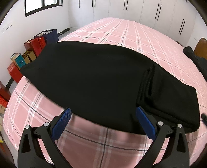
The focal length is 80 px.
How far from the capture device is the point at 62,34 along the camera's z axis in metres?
1.85

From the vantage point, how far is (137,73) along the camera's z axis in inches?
7.65

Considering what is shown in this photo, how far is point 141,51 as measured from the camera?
302mm

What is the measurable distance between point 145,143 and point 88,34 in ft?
1.59

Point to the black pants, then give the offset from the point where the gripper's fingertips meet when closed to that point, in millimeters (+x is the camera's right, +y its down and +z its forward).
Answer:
[98, 80], offset (-12, -43, 47)

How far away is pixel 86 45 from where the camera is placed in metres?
0.25

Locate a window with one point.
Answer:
(42, 4)

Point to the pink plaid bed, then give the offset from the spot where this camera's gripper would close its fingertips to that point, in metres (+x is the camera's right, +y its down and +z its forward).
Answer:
(129, 38), offset (0.145, -0.289, 0.249)

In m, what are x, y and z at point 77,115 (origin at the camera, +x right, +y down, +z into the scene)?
(-0.050, 0.061, 0.137)

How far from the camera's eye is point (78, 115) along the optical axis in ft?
0.45

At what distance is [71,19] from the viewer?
67.16 inches

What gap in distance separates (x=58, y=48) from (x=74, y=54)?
0.08 meters

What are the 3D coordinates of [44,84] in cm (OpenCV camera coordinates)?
(-15.1, 0.2, 16.1)

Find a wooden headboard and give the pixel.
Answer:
[202, 47]

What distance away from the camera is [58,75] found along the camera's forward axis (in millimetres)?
177

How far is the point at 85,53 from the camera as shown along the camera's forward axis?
22.6cm

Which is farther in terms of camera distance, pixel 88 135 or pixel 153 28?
pixel 153 28

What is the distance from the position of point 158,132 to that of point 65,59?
0.26 meters

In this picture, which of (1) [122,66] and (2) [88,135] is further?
(1) [122,66]

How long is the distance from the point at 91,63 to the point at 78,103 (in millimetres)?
111

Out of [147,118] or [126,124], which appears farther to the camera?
[126,124]
